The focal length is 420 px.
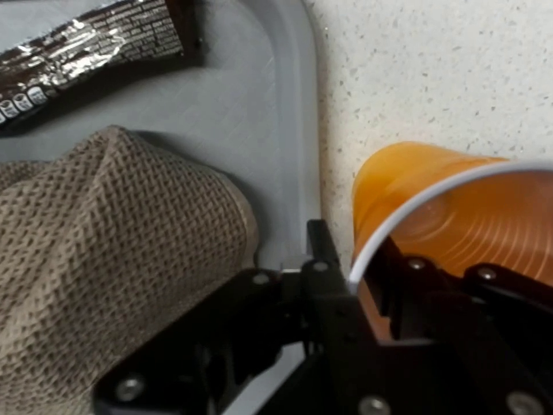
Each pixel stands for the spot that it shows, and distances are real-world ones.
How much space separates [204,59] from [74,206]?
0.10 meters

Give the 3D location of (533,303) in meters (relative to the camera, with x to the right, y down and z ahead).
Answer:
(0.066, 0.025, 0.109)

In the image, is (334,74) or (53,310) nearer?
(53,310)

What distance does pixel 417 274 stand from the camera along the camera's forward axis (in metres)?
0.12

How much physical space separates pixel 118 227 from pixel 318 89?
0.393ft

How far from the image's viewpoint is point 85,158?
186 millimetres

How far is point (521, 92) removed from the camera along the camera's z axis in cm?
21.6

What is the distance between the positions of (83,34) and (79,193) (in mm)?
69

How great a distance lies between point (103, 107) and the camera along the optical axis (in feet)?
0.71

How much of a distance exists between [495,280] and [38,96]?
0.20 m

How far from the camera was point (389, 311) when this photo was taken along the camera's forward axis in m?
0.13

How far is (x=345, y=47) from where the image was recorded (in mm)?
210

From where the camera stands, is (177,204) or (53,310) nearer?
(53,310)

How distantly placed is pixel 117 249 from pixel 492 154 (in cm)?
19.5

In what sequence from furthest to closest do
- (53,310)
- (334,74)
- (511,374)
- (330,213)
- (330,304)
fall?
(330,213), (334,74), (53,310), (330,304), (511,374)

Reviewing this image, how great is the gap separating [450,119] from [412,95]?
0.94 inches

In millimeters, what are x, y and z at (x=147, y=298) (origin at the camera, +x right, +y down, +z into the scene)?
(-58, 41, 188)

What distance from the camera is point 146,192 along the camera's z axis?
0.593 feet

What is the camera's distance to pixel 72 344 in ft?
0.57

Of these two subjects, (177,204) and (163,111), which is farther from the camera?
(163,111)

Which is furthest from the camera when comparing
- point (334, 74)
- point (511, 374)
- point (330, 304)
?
point (334, 74)

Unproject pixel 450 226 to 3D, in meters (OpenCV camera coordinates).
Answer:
(0.091, 0.010, 0.222)

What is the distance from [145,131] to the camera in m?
0.22
